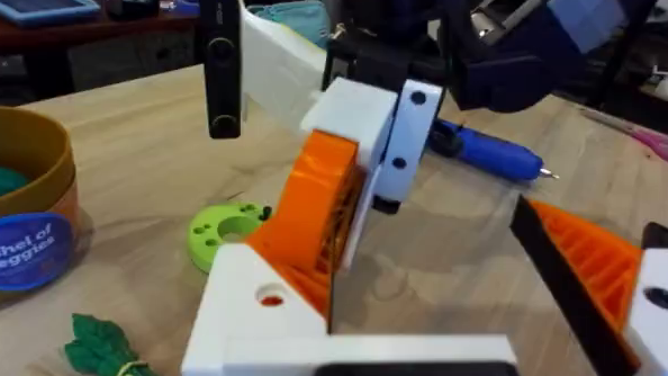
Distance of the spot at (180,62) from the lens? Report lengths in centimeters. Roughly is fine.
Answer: Close to 209 cm.
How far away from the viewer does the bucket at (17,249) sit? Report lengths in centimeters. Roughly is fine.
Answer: Depth: 26 cm.
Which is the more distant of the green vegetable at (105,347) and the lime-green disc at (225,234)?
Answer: It would be the lime-green disc.
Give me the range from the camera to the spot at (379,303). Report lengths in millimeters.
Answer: Around 348 mm.
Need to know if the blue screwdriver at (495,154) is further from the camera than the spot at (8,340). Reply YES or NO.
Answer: YES
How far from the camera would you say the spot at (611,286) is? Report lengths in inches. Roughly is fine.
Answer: 5 in or so.
